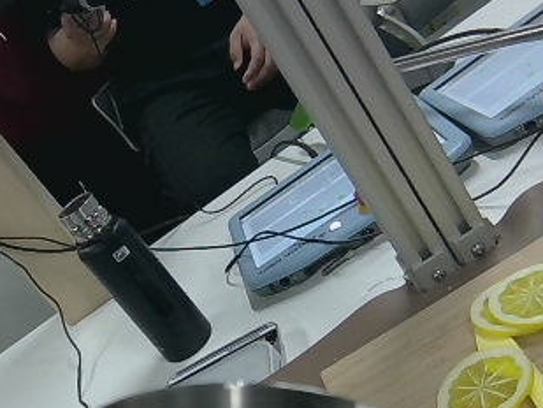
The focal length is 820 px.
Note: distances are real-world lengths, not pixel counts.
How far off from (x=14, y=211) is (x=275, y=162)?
0.41 m

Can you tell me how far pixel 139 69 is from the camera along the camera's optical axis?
5.243ft

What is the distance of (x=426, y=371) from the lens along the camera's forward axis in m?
0.53

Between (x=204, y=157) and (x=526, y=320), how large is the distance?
3.116 ft

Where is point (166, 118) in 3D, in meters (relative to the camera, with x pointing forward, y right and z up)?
(1.479, -0.190, 0.153)

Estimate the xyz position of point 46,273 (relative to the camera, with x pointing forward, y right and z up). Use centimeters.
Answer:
(120.0, -33.8, -10.3)

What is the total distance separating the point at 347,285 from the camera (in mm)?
897

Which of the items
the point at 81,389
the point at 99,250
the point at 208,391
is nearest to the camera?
the point at 208,391

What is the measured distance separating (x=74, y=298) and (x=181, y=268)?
181 millimetres

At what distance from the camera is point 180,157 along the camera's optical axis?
1.41 m

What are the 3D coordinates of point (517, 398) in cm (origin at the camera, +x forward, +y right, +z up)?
(45.3, 13.2, -10.5)

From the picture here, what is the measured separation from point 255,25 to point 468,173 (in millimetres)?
467

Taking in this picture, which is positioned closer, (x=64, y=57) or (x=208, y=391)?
(x=208, y=391)

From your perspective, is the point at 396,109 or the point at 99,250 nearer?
the point at 396,109

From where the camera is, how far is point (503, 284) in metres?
0.54

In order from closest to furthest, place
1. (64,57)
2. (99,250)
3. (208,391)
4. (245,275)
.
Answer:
1. (208,391)
2. (99,250)
3. (245,275)
4. (64,57)

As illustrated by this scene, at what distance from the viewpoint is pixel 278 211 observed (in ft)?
3.51

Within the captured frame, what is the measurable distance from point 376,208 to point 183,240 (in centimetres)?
70.6

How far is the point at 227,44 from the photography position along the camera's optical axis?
1.52 metres

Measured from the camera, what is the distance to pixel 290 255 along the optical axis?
0.96 m

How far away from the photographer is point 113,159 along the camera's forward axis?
1.78 meters

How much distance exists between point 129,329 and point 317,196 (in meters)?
0.32

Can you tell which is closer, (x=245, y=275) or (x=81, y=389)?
(x=245, y=275)
